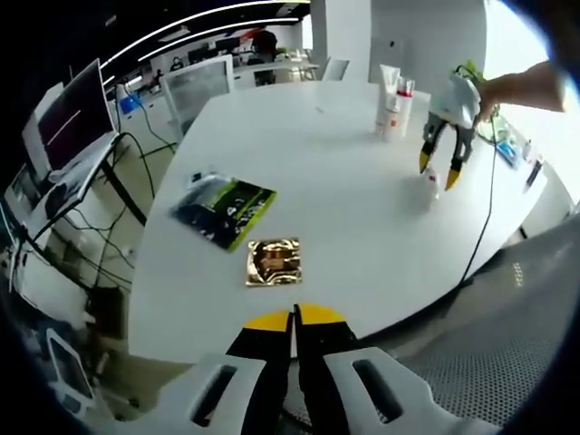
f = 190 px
If the screen darkens row by row starting at the top, which of the standing products seen at (x=393, y=88) or the gold foil sachet seen at (x=273, y=261) goes dark first? -> the standing products
To set a block down between the standing products seen at (x=393, y=88) and the green flat pouch seen at (x=224, y=207) in the image, which side of the standing products seen at (x=393, y=88) should it go on, right or left? -> left
Setting something down next to the green flat pouch seen at (x=224, y=207) but not between the green flat pouch seen at (x=224, y=207) and the standing products seen at (x=393, y=88), which side of the green flat pouch seen at (x=224, y=207) should it go, right or left? -> left
